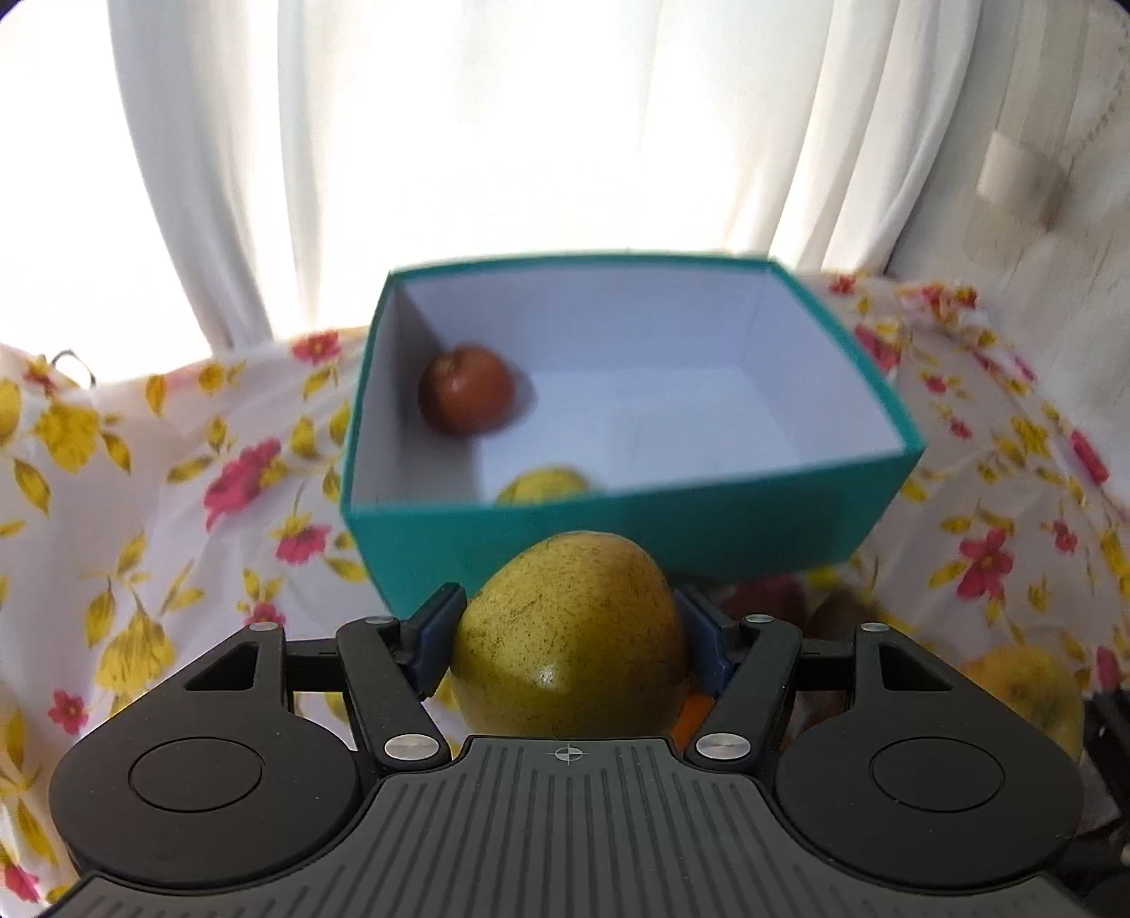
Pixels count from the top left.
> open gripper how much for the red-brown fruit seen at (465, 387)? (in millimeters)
68 mm
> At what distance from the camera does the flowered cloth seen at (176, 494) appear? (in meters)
0.326 m
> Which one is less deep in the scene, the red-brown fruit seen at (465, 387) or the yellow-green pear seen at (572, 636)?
the yellow-green pear
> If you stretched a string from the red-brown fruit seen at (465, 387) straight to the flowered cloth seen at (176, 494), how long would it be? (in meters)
0.244 m
